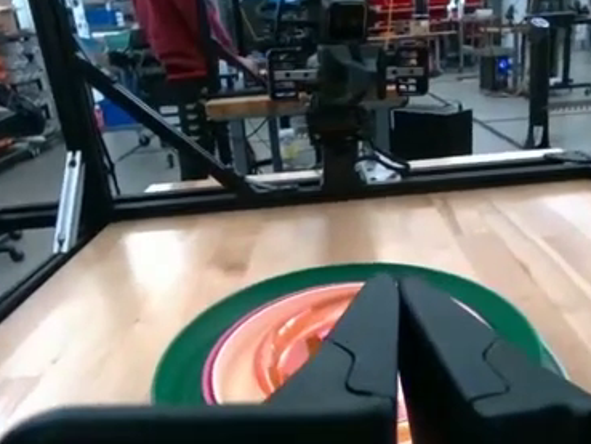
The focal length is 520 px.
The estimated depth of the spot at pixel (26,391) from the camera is 40cm.
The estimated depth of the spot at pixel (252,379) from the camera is 34cm.
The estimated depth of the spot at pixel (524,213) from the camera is 63cm.
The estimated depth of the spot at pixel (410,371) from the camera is 9cm.
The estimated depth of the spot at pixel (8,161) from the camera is 413cm.
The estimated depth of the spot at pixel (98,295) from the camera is 54cm.
